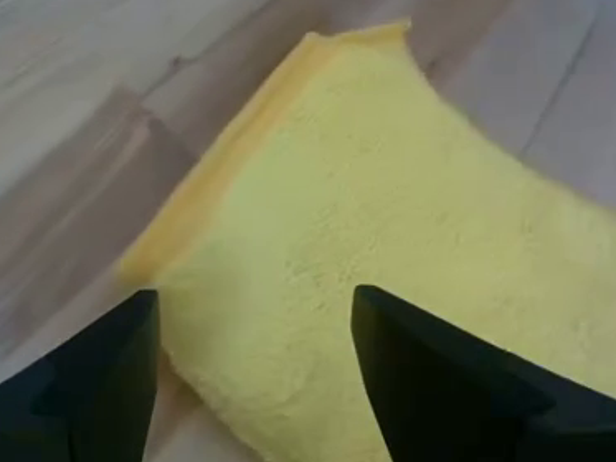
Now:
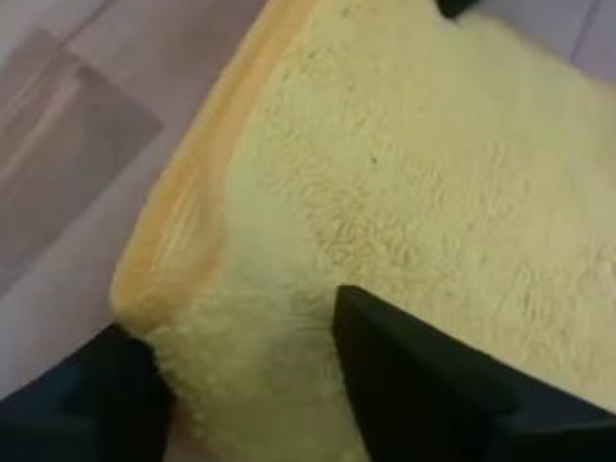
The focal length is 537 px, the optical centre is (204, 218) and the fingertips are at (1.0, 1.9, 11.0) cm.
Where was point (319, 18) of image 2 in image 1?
[309, 92]
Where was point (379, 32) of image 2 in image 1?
[354, 107]
